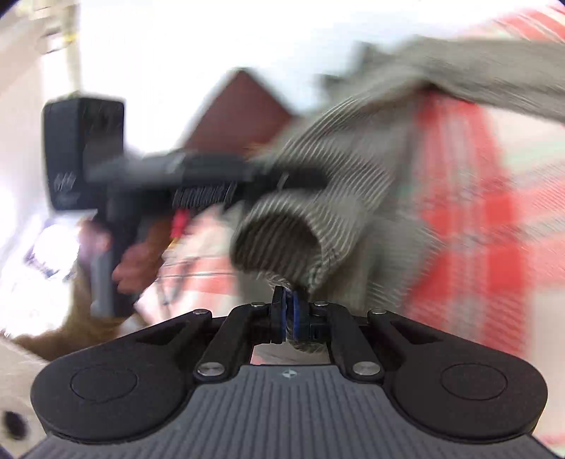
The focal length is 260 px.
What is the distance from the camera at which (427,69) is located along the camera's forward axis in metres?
0.294

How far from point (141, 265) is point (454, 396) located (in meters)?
0.197

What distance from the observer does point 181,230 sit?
1048mm

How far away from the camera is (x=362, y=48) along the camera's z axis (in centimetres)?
45.8

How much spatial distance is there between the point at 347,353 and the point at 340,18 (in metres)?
0.596

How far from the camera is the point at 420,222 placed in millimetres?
210

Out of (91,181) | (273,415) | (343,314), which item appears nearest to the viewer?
(273,415)

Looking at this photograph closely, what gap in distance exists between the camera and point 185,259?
79.0 centimetres

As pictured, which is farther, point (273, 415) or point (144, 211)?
point (144, 211)

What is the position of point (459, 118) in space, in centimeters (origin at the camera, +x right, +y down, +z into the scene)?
(18.9, -12.5, 23.2)

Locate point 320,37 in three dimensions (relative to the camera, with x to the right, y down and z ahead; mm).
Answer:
(67, -425, 470)

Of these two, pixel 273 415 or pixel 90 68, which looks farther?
pixel 90 68

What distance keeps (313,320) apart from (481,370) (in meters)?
0.064

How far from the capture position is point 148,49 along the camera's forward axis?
2.002ft

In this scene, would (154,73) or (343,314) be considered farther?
(154,73)

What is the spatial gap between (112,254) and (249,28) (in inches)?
23.86

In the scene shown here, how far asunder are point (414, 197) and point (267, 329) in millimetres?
199

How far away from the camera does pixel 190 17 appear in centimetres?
49.5

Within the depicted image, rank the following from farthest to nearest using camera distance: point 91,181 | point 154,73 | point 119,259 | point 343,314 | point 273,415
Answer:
point 154,73 > point 119,259 > point 91,181 > point 343,314 > point 273,415

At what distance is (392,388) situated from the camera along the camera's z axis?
0.159ft

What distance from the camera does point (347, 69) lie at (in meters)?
0.516

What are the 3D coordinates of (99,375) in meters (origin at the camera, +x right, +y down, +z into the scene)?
(-0.046, 0.035, 0.044)

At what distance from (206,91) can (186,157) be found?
2.360ft
